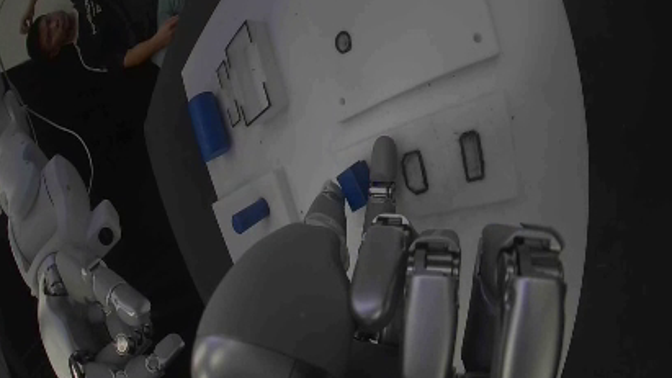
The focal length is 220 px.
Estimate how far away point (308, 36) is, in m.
0.14
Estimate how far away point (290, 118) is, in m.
0.18
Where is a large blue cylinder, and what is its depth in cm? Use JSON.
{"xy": [205, 115], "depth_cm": 20.7}
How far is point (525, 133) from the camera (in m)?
0.09
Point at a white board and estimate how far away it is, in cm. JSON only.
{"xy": [421, 13], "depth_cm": 9.8}
